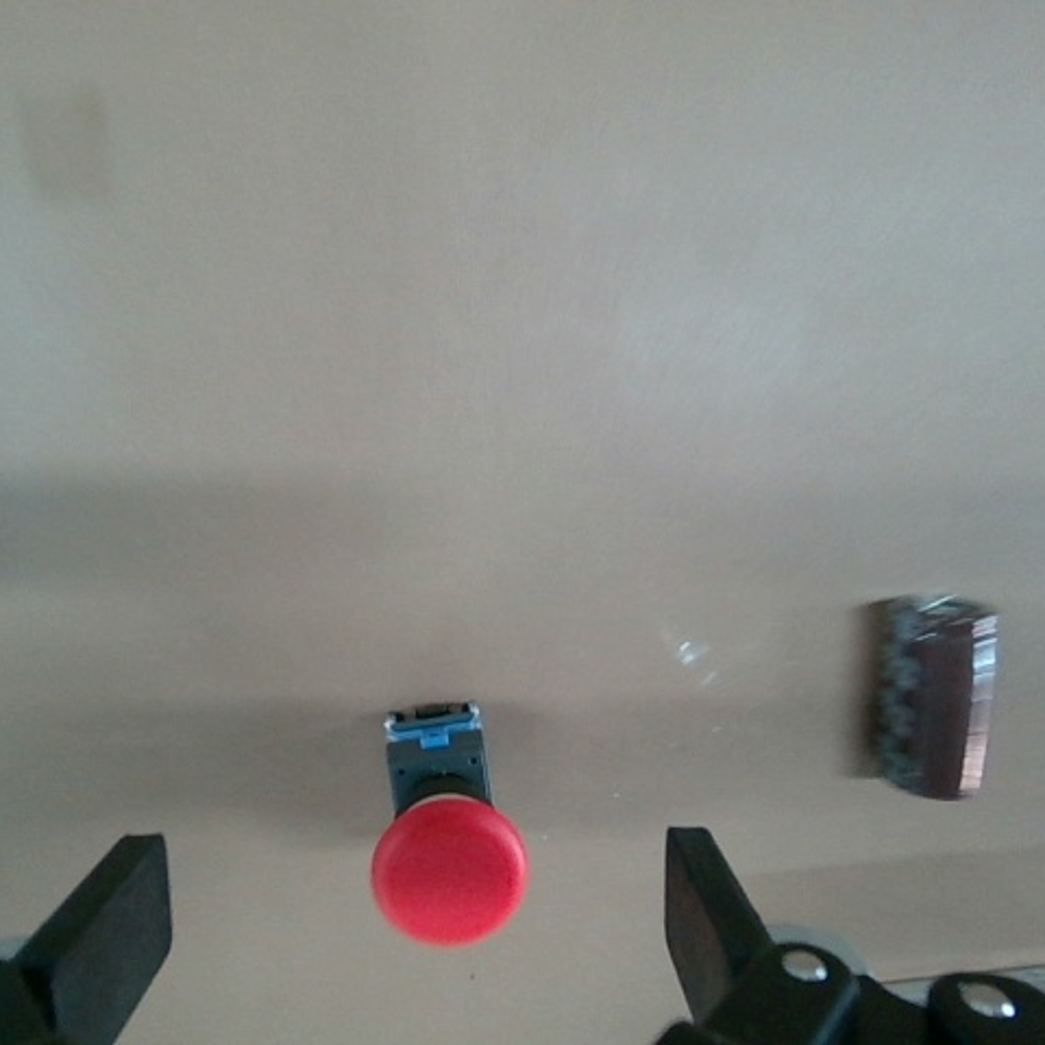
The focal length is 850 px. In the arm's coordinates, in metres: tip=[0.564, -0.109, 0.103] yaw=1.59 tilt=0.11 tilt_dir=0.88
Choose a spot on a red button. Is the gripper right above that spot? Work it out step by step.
Red button: at (451, 858)
Going straight down, the gripper lands at: (415, 672)
Gap right in the image ≈ 0.007 m
Gap up in the image ≈ -0.023 m
Image right, in the arm's axes = (cos(yaw), sin(yaw)) = (cos(1.59), sin(1.59)) = (-0.019, 1.000)
Image up, in the arm's axes = (-sin(yaw), cos(yaw)) = (-1.000, -0.019)
Move = gap right × image right + gap up × image up = 0.007 × (-0.019, 1.000) + (-0.023) × (-1.000, -0.019) = (0.023, 0.007) m
Target = tip + move = (0.564, -0.109) + (0.023, 0.007) = (0.587, -0.102) m
Length of the move = √(0.023² + 0.007²) = 0.024 m
Lined up (within 0.02 m)? 0.024 ≥ 0.02, so no
